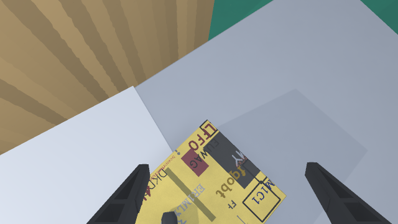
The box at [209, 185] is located 15.1 cm from the end effector's fingertips.
